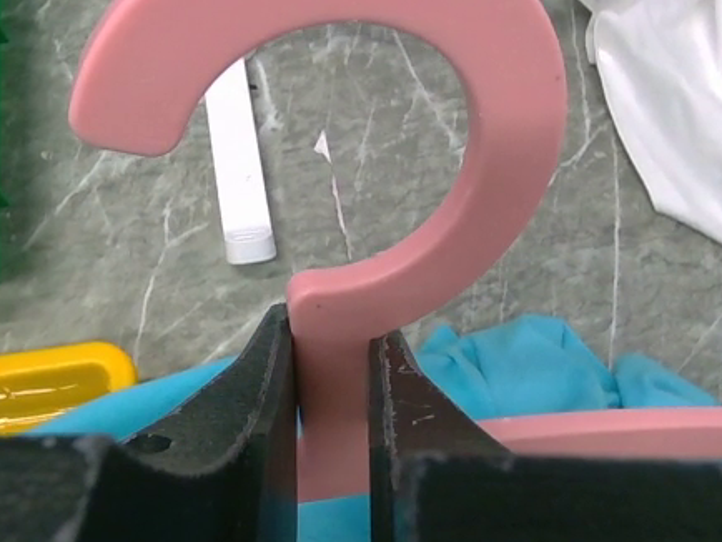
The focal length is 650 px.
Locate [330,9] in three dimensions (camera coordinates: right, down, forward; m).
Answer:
(-0.004, -0.035, 0.086)

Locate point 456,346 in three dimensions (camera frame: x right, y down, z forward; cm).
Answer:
(5.4, 4.2, 36.8)

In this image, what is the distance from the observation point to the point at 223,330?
38.8cm

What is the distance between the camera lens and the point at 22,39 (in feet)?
1.458

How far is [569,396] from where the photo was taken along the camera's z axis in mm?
316

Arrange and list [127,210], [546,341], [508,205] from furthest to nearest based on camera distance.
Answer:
[127,210], [546,341], [508,205]

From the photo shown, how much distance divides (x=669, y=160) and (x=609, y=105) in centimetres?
5.9

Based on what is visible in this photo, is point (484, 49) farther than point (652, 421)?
No

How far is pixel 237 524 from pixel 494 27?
72 mm

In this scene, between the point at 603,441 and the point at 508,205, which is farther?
the point at 603,441

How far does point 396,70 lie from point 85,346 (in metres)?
0.293

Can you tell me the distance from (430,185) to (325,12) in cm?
36.2

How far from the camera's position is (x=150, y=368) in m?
0.374

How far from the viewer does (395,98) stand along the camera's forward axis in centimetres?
46.7

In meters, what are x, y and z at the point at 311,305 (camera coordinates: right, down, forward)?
(-0.009, 0.006, 0.121)

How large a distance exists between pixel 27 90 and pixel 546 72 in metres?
0.427

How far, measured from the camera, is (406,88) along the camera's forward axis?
0.471m

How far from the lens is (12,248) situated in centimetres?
38.9

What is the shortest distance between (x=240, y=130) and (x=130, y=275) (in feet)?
0.373

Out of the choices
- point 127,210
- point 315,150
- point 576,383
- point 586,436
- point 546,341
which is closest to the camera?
point 586,436

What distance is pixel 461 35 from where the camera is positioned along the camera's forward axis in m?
0.091

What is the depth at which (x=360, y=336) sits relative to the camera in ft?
0.415

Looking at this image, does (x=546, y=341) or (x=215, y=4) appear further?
(x=546, y=341)
